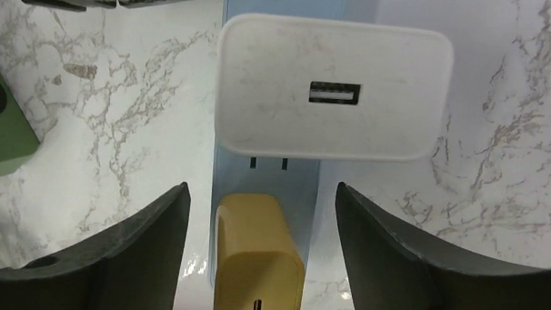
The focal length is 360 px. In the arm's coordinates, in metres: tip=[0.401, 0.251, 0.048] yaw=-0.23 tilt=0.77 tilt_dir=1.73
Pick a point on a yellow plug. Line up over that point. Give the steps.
Yellow plug: at (261, 270)
Going straight down, the gripper lands at: (262, 194)
Gap right in the image ≈ 0.016 m
Gap up in the image ≈ -0.010 m
Image right, in the arm's axes = (cos(yaw), sin(yaw)) = (cos(-0.23), sin(-0.23)) = (0.974, -0.228)
Image up, in the arm's axes = (-sin(yaw), cos(yaw)) = (0.228, 0.974)
Move = gap right × image right + gap up × image up = 0.016 × (0.974, -0.228) + (-0.010) × (0.228, 0.974) = (0.013, -0.013) m
New position = tip + move = (0.401, 0.251) + (0.013, -0.013) = (0.414, 0.238) m
Distance to move = √(0.013² + (-0.013)²) = 0.018 m
Already lined up (within 0.02 m)? 0.018 < 0.02, so yes
